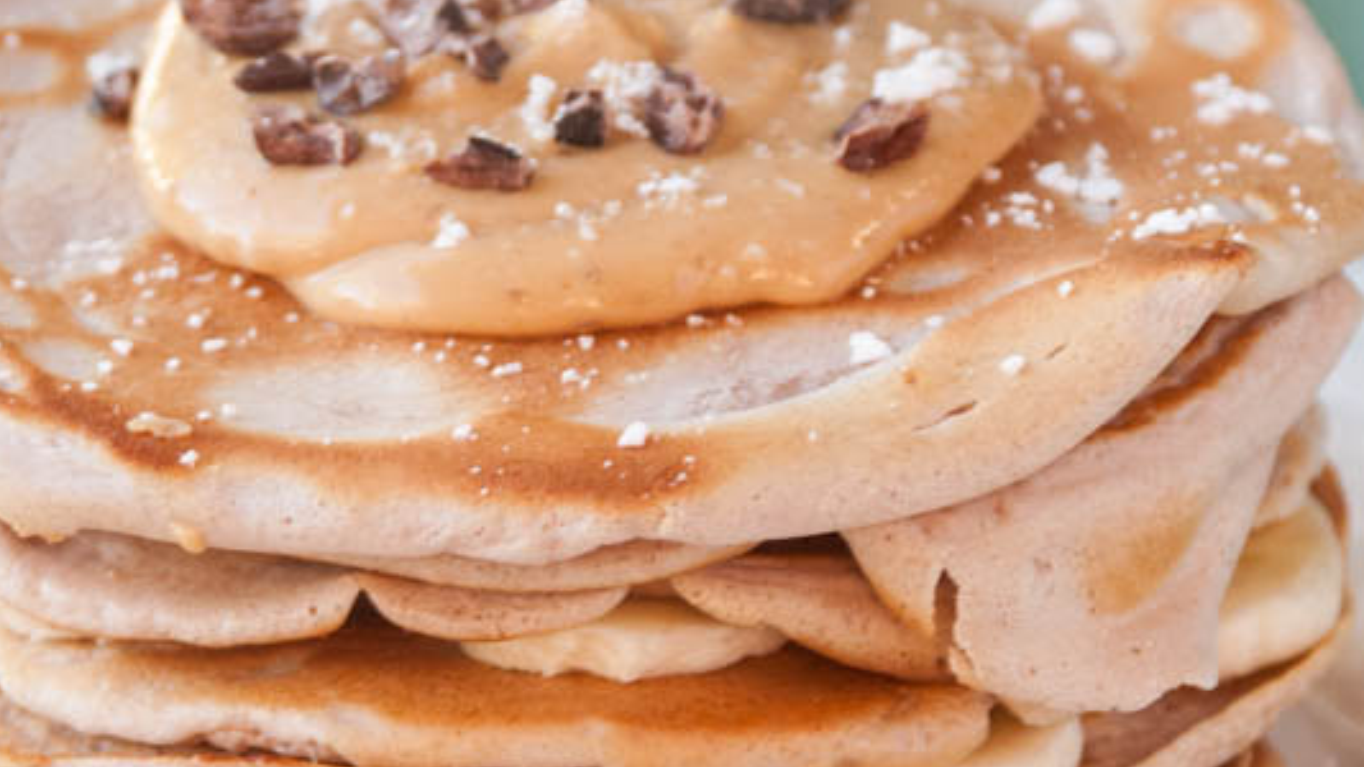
At what distance from the camera does the peanut butter spread appear (cm)? Just the number.

44.5

